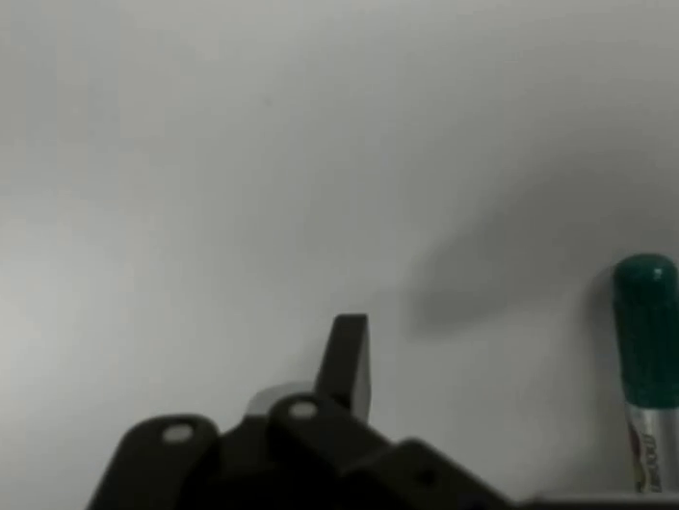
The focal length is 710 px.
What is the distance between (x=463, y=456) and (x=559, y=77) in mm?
99

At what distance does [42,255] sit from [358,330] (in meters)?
0.089

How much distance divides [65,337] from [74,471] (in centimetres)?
3.9

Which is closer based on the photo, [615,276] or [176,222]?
[615,276]

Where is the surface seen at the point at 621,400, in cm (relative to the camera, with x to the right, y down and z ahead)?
(7.2, 3.7, 17.2)

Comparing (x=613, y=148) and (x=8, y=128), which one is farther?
(x=8, y=128)

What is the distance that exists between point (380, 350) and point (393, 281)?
0.061 ft

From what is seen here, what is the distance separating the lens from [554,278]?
0.167m

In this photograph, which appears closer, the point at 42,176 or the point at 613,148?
the point at 613,148

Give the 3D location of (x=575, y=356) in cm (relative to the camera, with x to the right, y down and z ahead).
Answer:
(5.9, 2.5, 17.1)

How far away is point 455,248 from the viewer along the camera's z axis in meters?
0.169

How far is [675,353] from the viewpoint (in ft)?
0.501

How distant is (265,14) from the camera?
0.163 meters

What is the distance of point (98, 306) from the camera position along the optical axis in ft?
0.620

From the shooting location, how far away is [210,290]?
0.183 meters

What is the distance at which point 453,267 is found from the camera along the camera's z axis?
17.1 cm

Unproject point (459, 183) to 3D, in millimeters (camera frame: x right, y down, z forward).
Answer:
(29, -17, 165)

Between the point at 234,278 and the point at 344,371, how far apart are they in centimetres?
5.9

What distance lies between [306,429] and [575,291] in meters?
0.085

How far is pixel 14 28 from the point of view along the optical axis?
17.4 centimetres

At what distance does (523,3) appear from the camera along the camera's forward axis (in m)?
0.152
